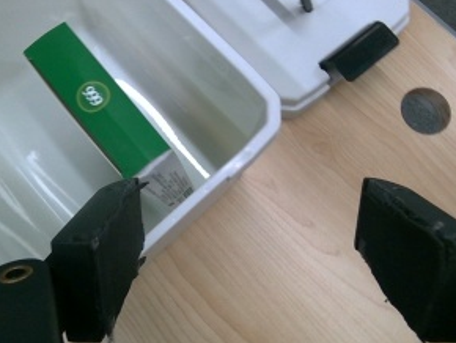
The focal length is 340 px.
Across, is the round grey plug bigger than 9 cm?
no
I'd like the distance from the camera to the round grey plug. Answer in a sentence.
Relative to the camera, the round grey plug sits at a depth of 33.0 cm.
